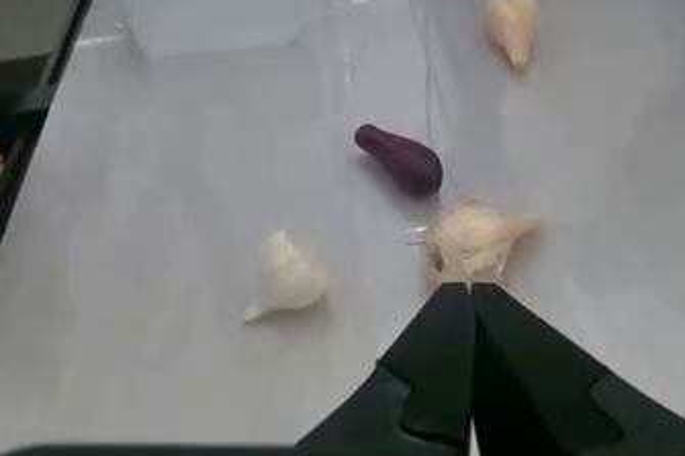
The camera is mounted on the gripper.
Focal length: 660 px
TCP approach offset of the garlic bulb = 16 cm
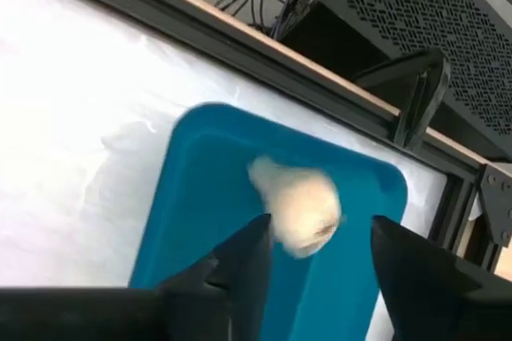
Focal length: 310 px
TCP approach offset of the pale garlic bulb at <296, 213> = 5 cm
